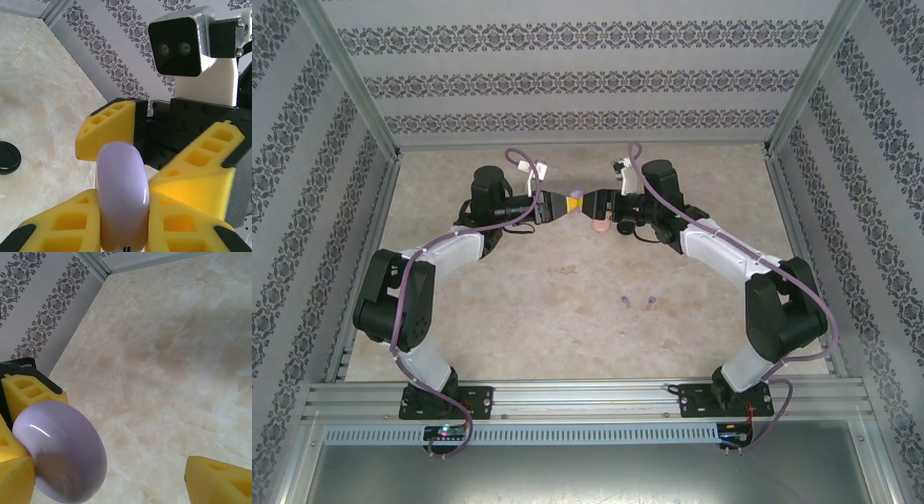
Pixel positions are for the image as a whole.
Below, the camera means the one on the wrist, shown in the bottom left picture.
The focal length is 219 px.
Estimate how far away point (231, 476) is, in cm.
7.1
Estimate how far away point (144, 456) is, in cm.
32.3
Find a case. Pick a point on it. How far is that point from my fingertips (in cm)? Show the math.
Where the fingertips would meet: at (110, 467), depth ≈ 9.3 cm
Case: at (62, 452), depth ≈ 8.7 cm
Forward = object depth - fingertip depth = 8.7 - 9.3 = -0.6 cm
Right of the fingertips ≈ -1.9 cm
Down from the fingertips ≈ -0.9 cm
Distance = √(forward² + right² + down²) = √((-0.6)² + (-1.9)² + (-0.9)²) = 2.2 cm
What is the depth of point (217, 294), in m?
0.36
